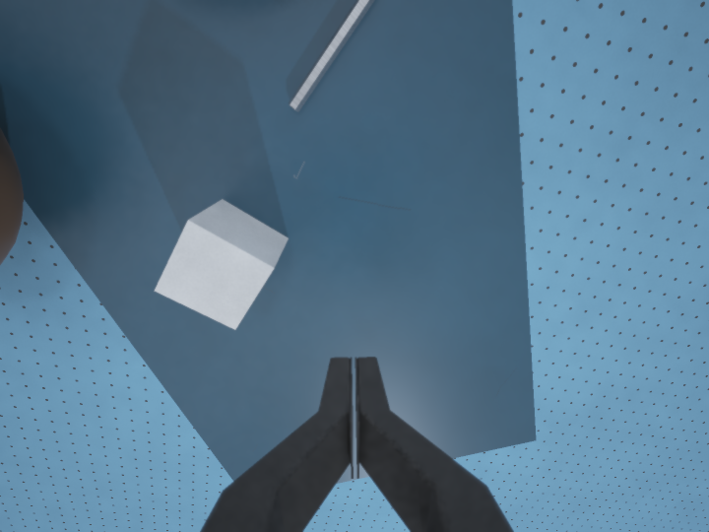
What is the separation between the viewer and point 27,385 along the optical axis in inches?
7.22

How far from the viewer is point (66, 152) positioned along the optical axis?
131mm

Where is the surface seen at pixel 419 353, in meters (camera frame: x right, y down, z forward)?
(0.039, 0.052, 0.183)

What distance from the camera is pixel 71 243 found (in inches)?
5.82

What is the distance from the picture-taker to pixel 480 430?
0.213 meters

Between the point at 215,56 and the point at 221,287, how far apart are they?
90 mm

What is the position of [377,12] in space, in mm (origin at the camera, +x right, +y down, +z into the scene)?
(9, -95, 115)

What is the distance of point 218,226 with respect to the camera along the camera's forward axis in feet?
0.392

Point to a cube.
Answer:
(221,263)

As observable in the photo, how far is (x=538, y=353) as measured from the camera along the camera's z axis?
187mm

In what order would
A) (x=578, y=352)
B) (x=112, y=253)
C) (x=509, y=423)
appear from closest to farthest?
(x=112, y=253), (x=578, y=352), (x=509, y=423)

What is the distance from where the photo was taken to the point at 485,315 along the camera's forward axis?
174 mm

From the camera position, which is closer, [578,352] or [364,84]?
[364,84]

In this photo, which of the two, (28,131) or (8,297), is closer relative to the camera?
(28,131)

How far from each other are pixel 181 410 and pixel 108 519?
144 mm

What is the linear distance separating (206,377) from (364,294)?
0.110 metres

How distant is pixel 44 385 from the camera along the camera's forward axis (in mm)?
184

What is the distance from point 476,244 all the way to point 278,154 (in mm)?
105
